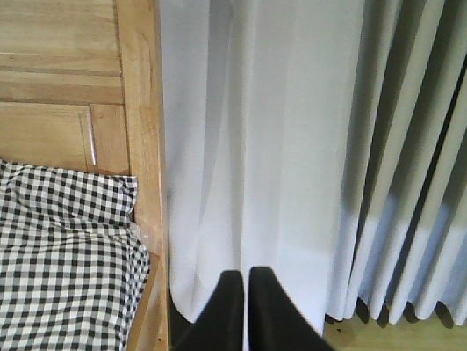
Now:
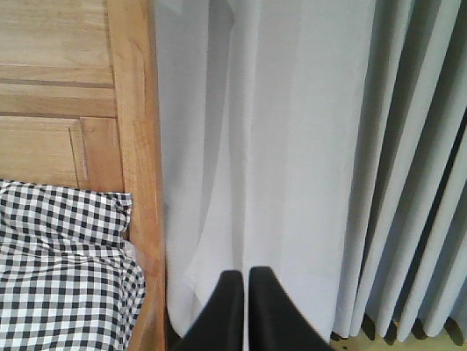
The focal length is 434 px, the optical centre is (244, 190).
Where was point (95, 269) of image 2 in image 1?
[104, 244]
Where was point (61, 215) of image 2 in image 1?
[71, 196]
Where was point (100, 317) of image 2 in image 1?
[110, 286]
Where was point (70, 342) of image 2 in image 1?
[83, 308]
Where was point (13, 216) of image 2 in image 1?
[27, 196]
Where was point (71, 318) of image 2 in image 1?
[83, 287]
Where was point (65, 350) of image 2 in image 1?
[78, 314]
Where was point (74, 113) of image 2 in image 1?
[84, 99]
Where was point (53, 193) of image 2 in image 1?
[64, 175]
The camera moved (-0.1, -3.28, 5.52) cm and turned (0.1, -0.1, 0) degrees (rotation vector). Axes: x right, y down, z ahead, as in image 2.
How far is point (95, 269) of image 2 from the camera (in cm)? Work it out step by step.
Same point in image 1: (104, 244)
Lens distortion: small
With the camera's turn undone = (104, 244) rotated by (-0.1, 0.1, 0) degrees = (105, 245)
Parallax in y = 245 - 269 = -24 px
Pixels from centre = 245 - 190 = 55 px
Depth = (focal length * move down - pixels from centre * move ahead) / parallax = (434 * (-3.28) - 55 * 5.52) / (-24) = (-1423.52 - 303.6) / (-24) = -1727.12 / (-24) = 72.0 cm
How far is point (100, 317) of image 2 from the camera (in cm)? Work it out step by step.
Same point in image 1: (110, 286)
Lens distortion: small
With the camera's turn undone = (110, 286) rotated by (-0.1, 0.1, 0) degrees = (111, 287)
Parallax in y = 287 - 317 = -30 px
Pixels from centre = 287 - 190 = 97 px
Depth = (focal length * move down - pixels from centre * move ahead) / parallax = (434 * (-3.28) - 97 * 5.52) / (-30) = (-1423.52 - 535.44) / (-30) = -1958.96 / (-30) = 65.3 cm
